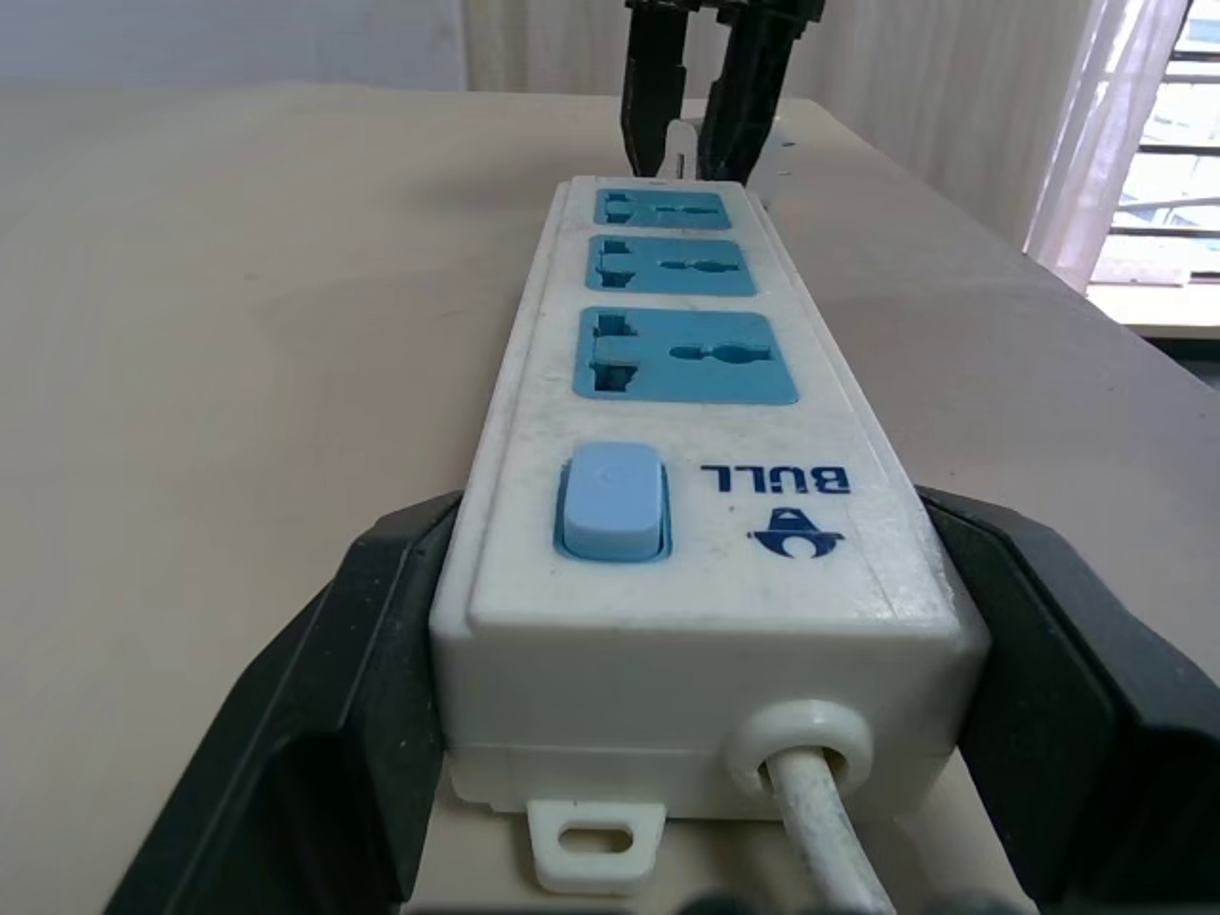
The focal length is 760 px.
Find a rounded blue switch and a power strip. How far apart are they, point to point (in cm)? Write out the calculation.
Rounded blue switch: pixel (612, 509), depth ≈ 8.2 cm
Power strip: pixel (700, 582), depth ≈ 7.9 cm
Difference across the image ≈ 1.2 cm
Depth difference = 8.2 - 7.9 = 0.3 cm
Distance = √(difference across the image² + depth difference²) = √(1.2² + 0.3²) = 1.2 cm
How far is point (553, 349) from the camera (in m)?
0.13
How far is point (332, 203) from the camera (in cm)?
30.8
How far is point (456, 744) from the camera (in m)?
0.08
